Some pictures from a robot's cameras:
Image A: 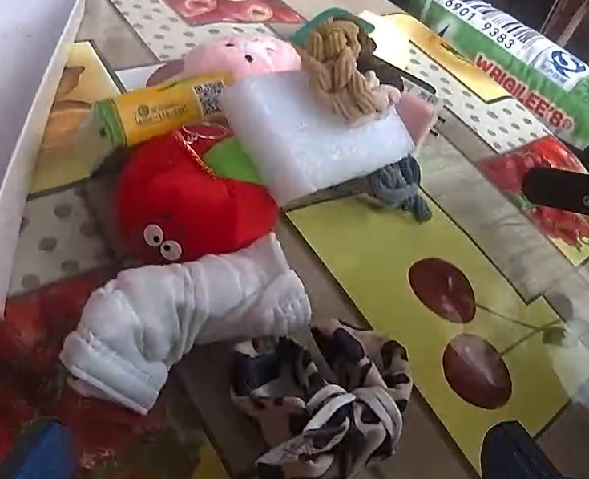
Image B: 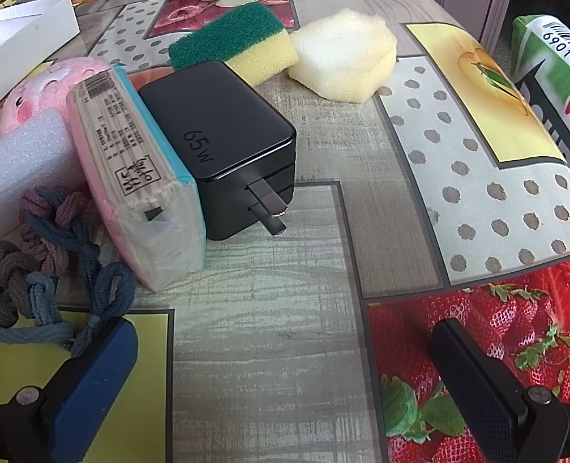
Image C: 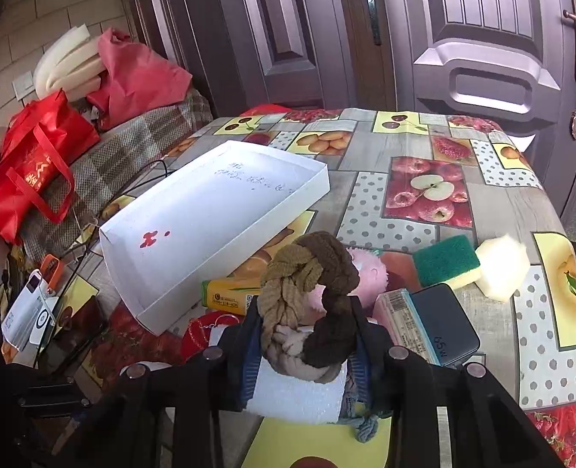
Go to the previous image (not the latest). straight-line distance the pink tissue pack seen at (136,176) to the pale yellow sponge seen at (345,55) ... 14.0 cm
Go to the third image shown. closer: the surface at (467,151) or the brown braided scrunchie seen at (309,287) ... the brown braided scrunchie seen at (309,287)
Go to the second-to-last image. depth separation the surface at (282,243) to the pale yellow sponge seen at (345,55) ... 3.9 cm
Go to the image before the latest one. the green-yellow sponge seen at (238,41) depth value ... 15.0 cm
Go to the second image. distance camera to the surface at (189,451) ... 9.1 cm
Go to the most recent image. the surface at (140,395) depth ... 5.6 cm
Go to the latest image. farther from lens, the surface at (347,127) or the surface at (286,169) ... the surface at (347,127)
